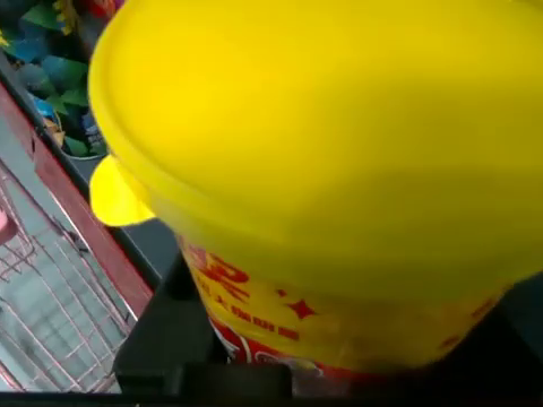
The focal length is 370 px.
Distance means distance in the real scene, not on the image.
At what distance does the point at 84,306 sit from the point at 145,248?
3.597ft

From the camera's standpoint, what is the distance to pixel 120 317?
118.0cm

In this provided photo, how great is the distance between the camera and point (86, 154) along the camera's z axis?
0.355m

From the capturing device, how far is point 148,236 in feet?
0.993

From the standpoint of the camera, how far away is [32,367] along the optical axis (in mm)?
1129

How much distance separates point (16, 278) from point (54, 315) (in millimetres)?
229

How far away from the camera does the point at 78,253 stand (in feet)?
4.338

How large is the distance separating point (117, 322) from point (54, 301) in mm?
248

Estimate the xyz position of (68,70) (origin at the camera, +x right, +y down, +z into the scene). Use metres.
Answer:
(-0.160, -0.105, 0.294)

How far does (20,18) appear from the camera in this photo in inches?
10.23

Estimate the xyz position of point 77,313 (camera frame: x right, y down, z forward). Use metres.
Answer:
(-0.628, 0.359, 1.211)

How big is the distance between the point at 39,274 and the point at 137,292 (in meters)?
1.256

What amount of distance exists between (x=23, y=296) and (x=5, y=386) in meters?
0.279

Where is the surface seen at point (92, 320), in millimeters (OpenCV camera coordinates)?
(-570, 374, 1190)

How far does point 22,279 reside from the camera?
1303mm

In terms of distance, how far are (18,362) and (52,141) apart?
1084 mm

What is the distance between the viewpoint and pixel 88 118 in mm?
332

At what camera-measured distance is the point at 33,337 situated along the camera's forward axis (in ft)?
3.871
